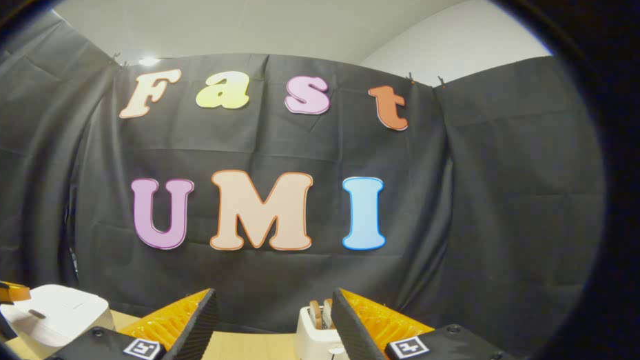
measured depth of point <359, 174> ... 90.1 centimetres
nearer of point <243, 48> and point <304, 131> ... point <304, 131>
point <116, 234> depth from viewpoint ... 54.8 centimetres
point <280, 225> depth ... 75.9 centimetres
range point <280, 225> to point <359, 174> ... 39.3 centimetres
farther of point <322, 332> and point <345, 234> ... point <345, 234>
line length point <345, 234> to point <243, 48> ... 251.5 centimetres
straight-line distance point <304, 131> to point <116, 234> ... 90.6 centimetres
